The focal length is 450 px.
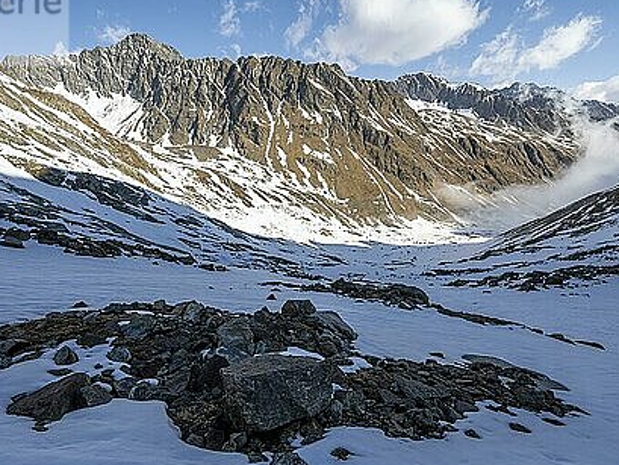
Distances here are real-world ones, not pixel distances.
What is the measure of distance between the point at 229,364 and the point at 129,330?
4016 millimetres

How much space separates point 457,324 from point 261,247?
5933 cm

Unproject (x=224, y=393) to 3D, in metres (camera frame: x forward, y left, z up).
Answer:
(6.70, 1.27, -2.40)

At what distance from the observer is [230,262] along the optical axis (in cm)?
4876

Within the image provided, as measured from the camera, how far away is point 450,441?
7413 millimetres

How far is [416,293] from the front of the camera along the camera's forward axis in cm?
2692

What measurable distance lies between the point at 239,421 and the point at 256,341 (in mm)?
3890

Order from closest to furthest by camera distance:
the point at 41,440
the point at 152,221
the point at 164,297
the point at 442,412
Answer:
the point at 41,440
the point at 442,412
the point at 164,297
the point at 152,221

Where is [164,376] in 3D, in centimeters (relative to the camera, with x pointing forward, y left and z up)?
(827, 270, -266)

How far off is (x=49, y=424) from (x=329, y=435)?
13.0ft

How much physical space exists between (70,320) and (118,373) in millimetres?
4307

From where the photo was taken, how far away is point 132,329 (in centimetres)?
1067

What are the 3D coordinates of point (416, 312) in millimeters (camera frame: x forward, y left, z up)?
(21031, -4955, -3717)

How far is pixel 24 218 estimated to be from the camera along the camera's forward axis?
1233 inches

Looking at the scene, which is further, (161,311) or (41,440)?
(161,311)

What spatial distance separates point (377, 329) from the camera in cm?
1547

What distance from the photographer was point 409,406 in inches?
327

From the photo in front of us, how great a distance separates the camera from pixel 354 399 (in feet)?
26.1

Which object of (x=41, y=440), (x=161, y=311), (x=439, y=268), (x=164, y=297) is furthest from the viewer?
(x=439, y=268)

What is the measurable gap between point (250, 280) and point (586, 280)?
2609cm

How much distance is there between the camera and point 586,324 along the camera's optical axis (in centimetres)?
2268

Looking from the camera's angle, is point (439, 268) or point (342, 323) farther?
point (439, 268)
